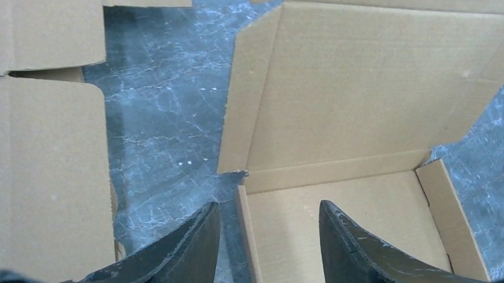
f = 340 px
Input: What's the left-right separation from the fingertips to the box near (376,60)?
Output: Right by 69 millimetres
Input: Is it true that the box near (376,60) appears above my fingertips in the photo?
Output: Yes
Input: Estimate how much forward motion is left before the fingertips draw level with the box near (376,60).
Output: 110 millimetres
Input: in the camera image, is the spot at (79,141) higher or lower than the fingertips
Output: Higher
